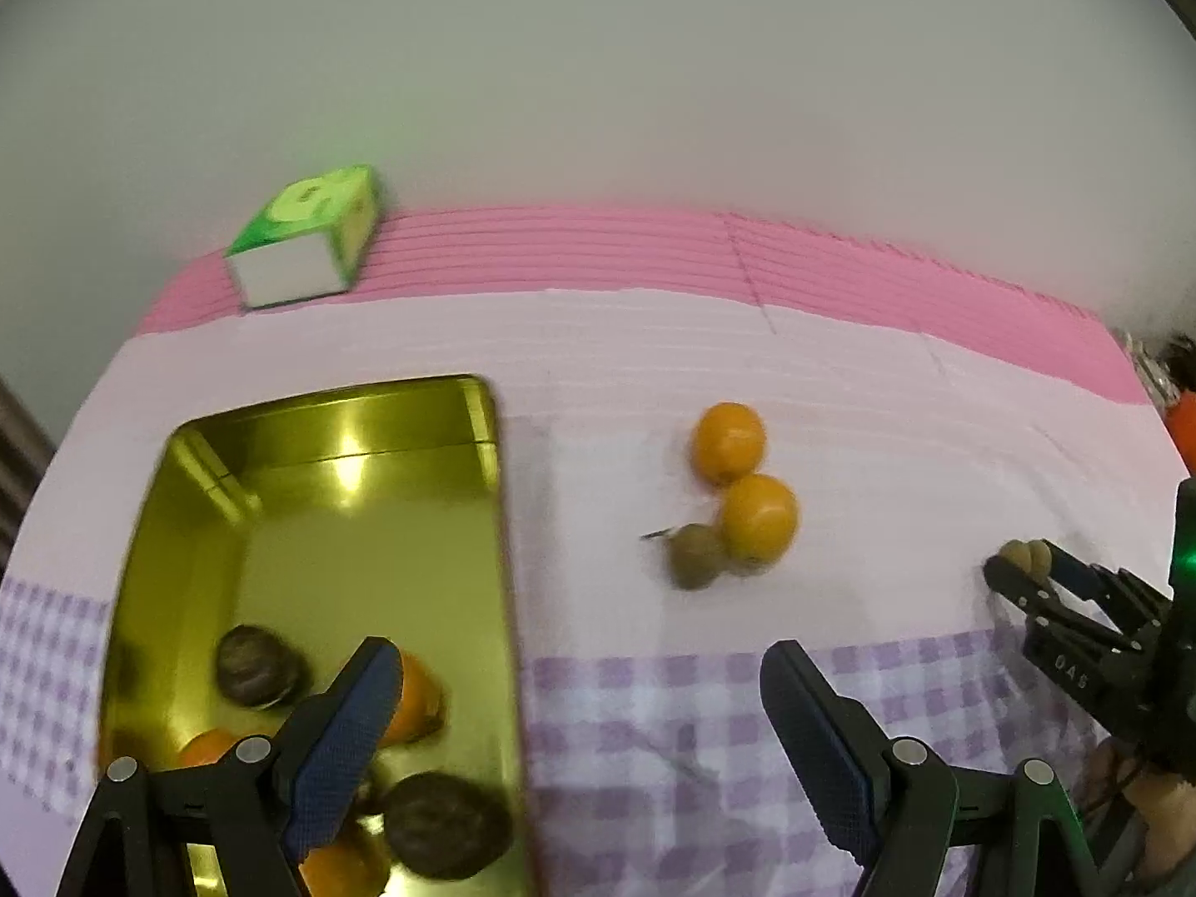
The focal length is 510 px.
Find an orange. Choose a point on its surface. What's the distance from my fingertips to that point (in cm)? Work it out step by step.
Where the fingertips would meet: pixel (577, 636), depth ≈ 13.1 cm
Orange: pixel (727, 437), depth ≈ 22.4 cm
Ahead = object depth - fingertip depth = 22.4 - 13.1 = 9.3 cm
Right of the fingertips ≈ 6.8 cm
Down from the fingertips ≈ -6.4 cm
Straight-line distance = √(ahead² + right² + down²) = √(9.3² + 6.8² + (-6.4)²) = 13.2 cm
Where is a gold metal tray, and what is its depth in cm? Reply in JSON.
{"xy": [329, 520], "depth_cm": 22.7}
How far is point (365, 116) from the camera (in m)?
0.32
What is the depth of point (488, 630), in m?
0.20
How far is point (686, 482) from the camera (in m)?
0.24
